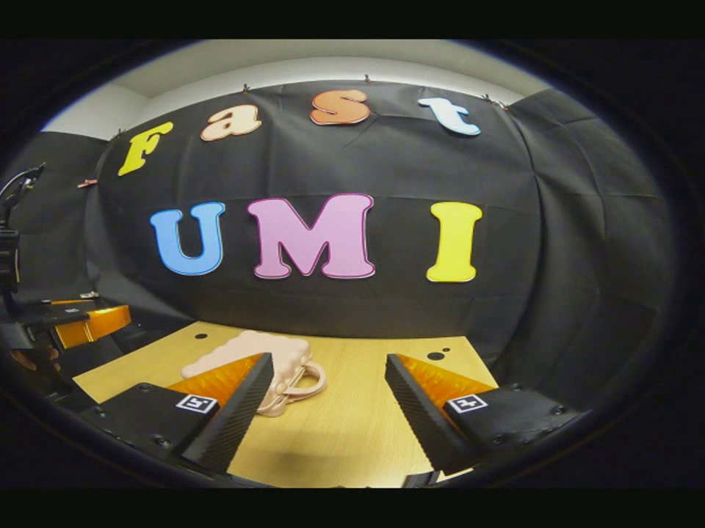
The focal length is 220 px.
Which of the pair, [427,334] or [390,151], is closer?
[390,151]

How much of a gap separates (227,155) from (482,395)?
83.8cm

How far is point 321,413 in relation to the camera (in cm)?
38.3

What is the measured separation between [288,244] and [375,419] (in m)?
0.577

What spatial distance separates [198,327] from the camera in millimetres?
716

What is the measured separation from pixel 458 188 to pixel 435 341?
1.916 feet

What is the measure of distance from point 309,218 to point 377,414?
1.984 ft

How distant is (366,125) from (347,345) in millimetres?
800

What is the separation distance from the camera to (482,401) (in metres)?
0.064

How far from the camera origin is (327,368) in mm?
569

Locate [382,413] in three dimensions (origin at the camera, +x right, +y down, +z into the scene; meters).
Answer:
(0.087, 0.387, 0.397)

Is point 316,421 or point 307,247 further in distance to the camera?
point 307,247

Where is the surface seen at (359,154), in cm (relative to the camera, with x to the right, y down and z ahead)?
(3.1, -35.6, 55.7)

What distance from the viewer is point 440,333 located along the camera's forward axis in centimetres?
69.9

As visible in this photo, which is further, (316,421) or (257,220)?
(257,220)

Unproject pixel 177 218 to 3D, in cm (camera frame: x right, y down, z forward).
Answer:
(-59.4, -19.9, 57.0)

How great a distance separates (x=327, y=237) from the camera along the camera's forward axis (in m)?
0.614

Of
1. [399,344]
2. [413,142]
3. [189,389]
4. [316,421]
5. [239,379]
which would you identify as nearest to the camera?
[189,389]

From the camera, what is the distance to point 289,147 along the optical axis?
55.2cm

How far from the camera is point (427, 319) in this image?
26.93 inches

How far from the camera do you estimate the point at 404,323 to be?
690mm

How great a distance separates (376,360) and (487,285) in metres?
0.466

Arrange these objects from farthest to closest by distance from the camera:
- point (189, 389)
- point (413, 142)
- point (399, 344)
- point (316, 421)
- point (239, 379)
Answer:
point (399, 344) → point (413, 142) → point (316, 421) → point (239, 379) → point (189, 389)
